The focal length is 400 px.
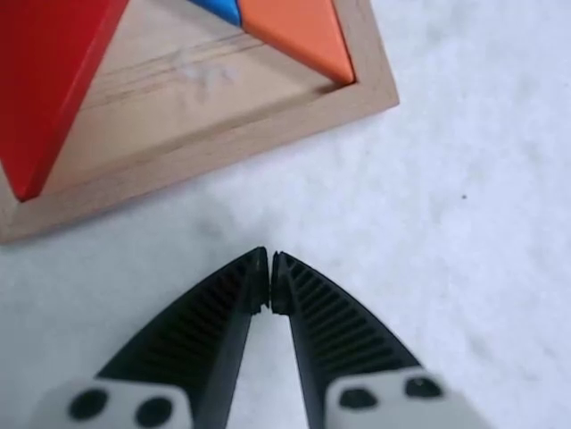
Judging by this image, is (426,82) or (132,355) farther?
(426,82)

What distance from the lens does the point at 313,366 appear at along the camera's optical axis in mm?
88

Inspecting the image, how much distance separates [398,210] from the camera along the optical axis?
0.154m

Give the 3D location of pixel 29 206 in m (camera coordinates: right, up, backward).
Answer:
(-0.086, 0.003, -0.132)

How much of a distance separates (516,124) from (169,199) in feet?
0.442

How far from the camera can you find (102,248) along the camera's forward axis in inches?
5.65

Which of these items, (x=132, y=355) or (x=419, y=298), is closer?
(x=132, y=355)

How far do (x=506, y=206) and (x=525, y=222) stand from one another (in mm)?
10

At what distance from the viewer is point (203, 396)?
7.9 cm

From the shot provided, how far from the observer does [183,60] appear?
0.458 feet

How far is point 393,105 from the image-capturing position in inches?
5.41

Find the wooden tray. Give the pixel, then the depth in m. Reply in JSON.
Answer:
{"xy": [224, 147], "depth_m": 0.134}

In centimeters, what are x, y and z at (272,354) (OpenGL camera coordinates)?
(-0.8, -5.2, -15.0)

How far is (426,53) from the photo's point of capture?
0.153 meters

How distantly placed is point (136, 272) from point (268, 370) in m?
0.060

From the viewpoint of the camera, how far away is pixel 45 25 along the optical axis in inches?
5.07

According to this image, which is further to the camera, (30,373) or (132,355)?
(30,373)

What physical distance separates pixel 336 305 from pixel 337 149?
64mm
